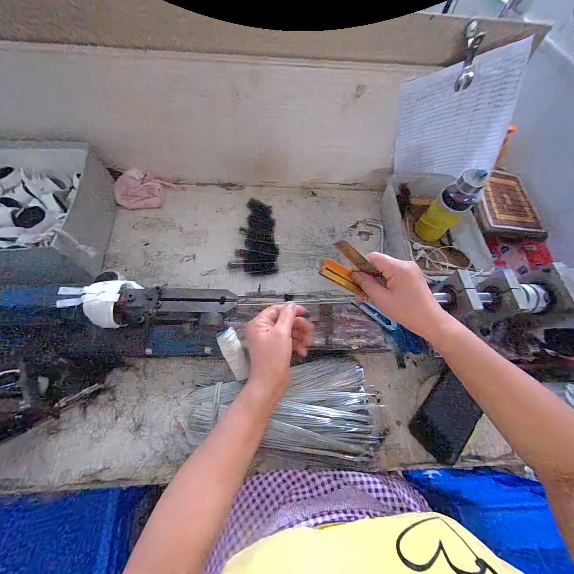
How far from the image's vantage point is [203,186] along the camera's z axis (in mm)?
620

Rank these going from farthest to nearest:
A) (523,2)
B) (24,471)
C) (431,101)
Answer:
1. (523,2)
2. (431,101)
3. (24,471)

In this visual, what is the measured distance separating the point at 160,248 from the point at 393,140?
0.544 meters

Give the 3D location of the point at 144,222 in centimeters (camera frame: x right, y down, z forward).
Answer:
(-32.1, -14.6, 56.8)

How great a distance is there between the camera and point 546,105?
1.002 metres

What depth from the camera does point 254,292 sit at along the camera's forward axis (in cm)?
51.3

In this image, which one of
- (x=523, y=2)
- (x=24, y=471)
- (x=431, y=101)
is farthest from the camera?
(x=523, y=2)

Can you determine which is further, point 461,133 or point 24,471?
point 461,133

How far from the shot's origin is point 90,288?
32.3 cm

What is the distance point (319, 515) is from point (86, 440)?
0.360 metres

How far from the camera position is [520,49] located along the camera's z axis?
394 millimetres

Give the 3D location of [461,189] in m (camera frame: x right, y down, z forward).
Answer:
(0.319, -0.179, 0.462)

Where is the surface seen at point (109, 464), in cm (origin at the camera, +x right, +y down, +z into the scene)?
(-26.4, 26.5, 37.7)

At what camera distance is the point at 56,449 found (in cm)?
38.2

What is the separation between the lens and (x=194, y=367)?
44.8 centimetres

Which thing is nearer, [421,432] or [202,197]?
[421,432]

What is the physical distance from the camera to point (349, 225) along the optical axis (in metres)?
0.606

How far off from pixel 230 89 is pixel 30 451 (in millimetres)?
733

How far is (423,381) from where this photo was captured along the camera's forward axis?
0.454m

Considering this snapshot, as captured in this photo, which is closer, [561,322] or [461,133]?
[561,322]

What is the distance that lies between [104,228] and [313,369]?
1.734 ft

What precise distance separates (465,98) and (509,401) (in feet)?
1.660

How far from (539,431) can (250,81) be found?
71.7 centimetres
